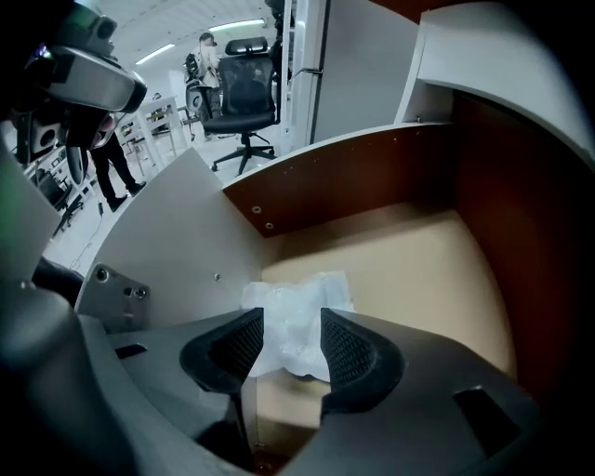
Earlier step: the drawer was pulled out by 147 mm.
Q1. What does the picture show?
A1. A robot gripper reaches toward a crumpled white item inside an open wooden compartment, with an office chair and people in the room behind.

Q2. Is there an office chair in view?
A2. Yes, a black office chair is in the background.

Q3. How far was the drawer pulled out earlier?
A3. It was pulled out by 147 mm.

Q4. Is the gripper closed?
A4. No, its jaws are apart.

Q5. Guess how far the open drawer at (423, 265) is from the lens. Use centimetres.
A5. 11.8 centimeters

